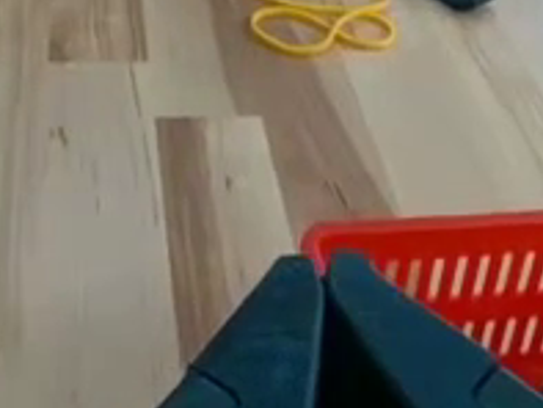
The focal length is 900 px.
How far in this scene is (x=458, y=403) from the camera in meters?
0.069

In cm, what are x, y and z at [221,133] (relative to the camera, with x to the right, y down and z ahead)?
(-2.0, -2.9, 36.0)

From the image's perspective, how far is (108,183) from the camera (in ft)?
1.084

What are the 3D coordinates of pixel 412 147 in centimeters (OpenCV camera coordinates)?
(5.7, -2.3, 36.6)

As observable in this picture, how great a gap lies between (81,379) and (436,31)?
25.5 cm

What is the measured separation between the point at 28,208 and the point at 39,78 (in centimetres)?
7.9

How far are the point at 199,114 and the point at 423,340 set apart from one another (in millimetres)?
294

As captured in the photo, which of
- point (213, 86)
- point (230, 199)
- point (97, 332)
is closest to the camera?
point (97, 332)

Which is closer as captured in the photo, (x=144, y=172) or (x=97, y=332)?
(x=97, y=332)

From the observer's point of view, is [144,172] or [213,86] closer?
[144,172]

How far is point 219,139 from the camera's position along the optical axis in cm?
35.6

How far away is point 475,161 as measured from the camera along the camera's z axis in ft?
1.196

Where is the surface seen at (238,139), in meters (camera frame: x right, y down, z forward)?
(-0.013, -0.026, 0.358)

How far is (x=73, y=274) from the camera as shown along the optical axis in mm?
297

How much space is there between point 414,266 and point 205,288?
7.6 centimetres

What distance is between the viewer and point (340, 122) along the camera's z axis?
37.3 cm

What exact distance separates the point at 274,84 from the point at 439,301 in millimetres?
154

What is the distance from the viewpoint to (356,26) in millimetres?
429

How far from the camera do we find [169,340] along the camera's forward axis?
28.2 cm

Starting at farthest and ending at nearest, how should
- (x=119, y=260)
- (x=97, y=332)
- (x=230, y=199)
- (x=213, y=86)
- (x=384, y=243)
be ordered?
1. (x=213, y=86)
2. (x=230, y=199)
3. (x=119, y=260)
4. (x=97, y=332)
5. (x=384, y=243)

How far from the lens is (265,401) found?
0.226 ft

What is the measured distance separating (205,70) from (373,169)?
90 millimetres

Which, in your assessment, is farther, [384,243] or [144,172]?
[144,172]
